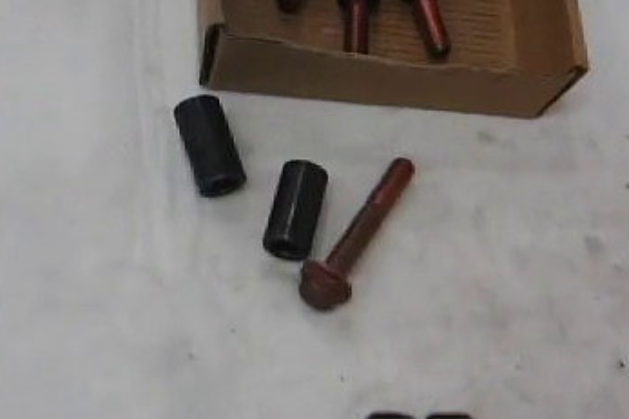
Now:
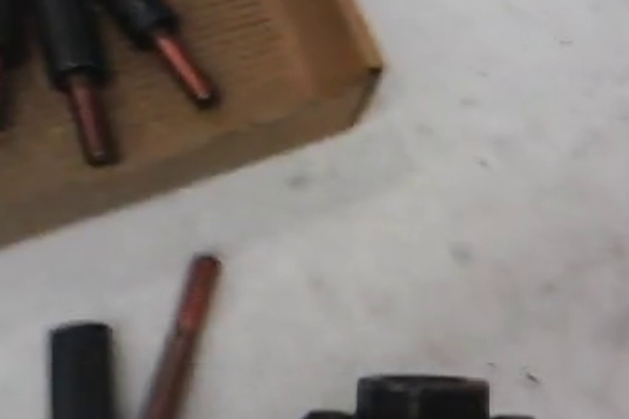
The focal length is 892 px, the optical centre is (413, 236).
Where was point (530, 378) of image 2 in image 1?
[620, 363]
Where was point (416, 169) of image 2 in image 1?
[577, 170]
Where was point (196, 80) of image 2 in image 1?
[438, 33]
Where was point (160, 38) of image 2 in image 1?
out of view
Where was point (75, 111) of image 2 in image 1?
[346, 20]
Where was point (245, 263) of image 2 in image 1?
[430, 182]
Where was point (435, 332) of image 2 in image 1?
[557, 295]
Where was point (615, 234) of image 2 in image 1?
out of view
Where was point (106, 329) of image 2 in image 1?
[326, 177]
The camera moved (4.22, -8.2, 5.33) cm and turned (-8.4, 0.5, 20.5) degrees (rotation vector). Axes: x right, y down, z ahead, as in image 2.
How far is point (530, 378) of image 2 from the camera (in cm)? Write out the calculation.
Same point in image 1: (620, 363)
Lens distortion: small
Without the rotation = (620, 363) rotated by (8.4, -0.5, -20.5) degrees = (619, 156)
Disparity in y = 156 - 378 = -222 px
Pixels from centre = 156 - 236 = -80 px
Depth = (focal length · move down - pixels from centre · move ahead) / disparity = (892 · (-8.2) - (-80) · 5.33) / (-222) = (-7314.4 - (-426.4)) / (-222) = -6888 / (-222) = 31.0 cm
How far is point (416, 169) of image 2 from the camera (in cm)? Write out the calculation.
Same point in image 1: (577, 170)
Lens distortion: small
Without the rotation = (577, 170) rotated by (8.4, -0.5, -20.5) degrees = (515, -15)
Disparity in y = -15 - 169 = -184 px
Pixels from centre = -15 - 236 = -251 px
Depth = (focal length · move down - pixels from centre · move ahead) / disparity = (892 · (-8.2) - (-251) · 5.33) / (-184) = (-7314.4 - (-1337.83)) / (-184) = -5976.57 / (-184) = 32.5 cm
